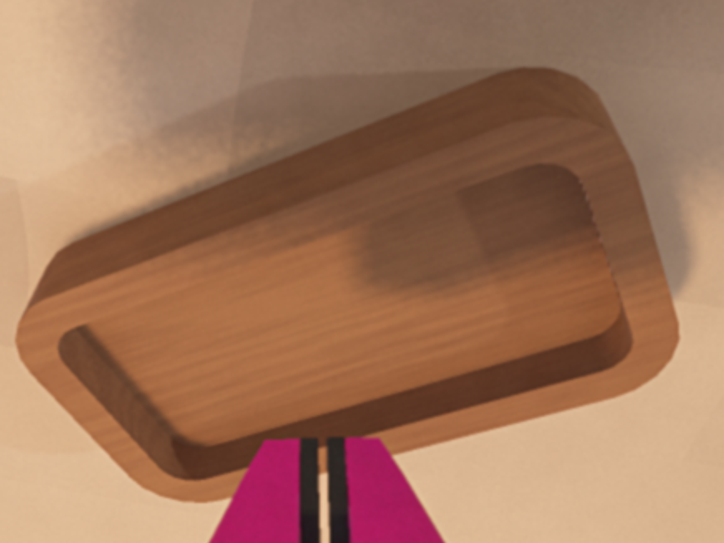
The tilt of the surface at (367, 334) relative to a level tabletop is 0°.
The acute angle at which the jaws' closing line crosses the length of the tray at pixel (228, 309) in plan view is 24°.
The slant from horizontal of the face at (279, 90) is 0°.
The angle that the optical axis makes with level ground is 51°.
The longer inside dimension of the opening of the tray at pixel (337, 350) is 0.09 meters.
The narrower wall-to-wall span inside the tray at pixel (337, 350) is 0.04 meters.
